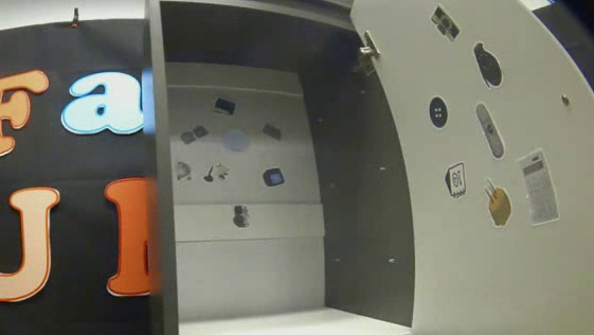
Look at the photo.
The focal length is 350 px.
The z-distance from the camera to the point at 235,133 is 28.3 inches.
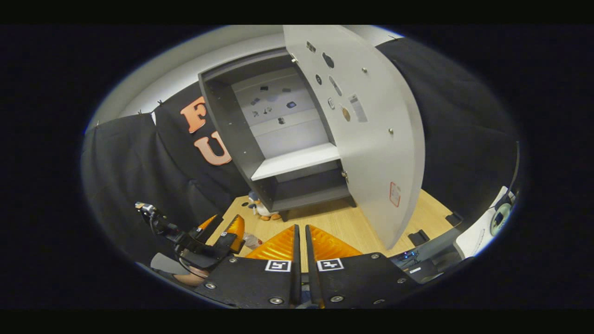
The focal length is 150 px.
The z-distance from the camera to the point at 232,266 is 2.2 inches.
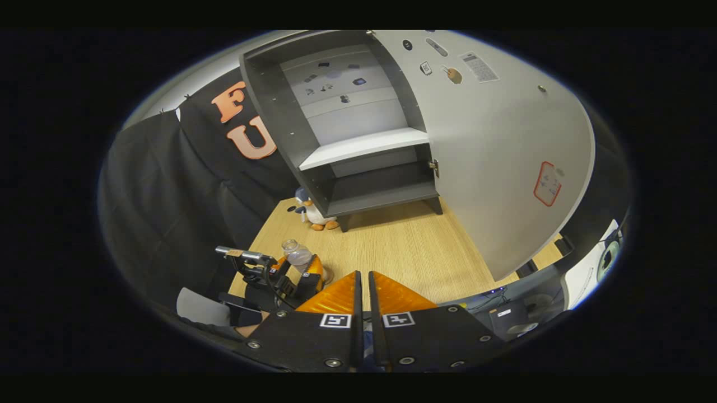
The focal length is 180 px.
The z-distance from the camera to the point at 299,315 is 2.6 inches.
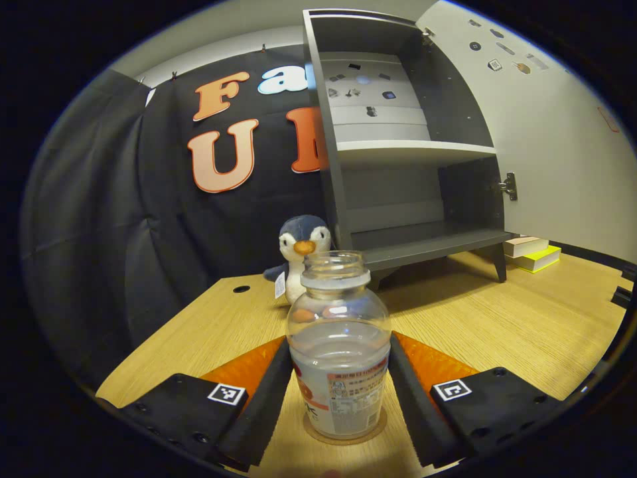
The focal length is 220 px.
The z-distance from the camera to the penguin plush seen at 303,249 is 14.8 inches.
